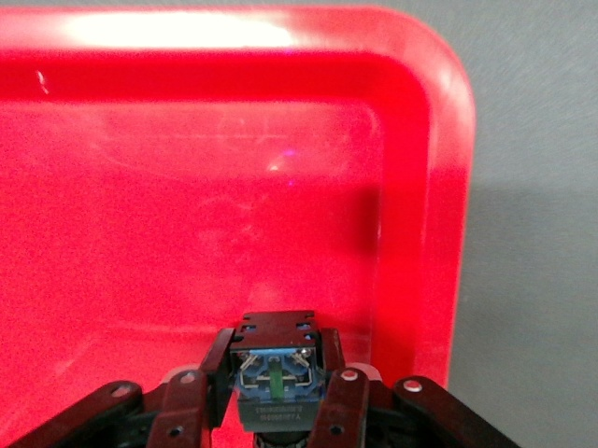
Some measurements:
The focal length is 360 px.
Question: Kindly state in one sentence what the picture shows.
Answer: The picture shows a black gripper grasping a small, partly translucent blue component over a glossy red tray on a grey surface.

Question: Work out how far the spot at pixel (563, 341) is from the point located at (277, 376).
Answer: 139mm

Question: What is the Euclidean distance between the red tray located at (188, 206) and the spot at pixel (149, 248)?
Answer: 26mm

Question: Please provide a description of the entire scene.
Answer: A black gripper at the bottom of the view holds a small component with a translucent blue section and a dark, printed end. Behind it is a shiny red plastic tray with a rounded corner, resting on a plain grey surface.

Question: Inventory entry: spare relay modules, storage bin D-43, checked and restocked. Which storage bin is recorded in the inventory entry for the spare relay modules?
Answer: Bin D-43

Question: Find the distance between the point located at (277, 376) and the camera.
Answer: 140mm

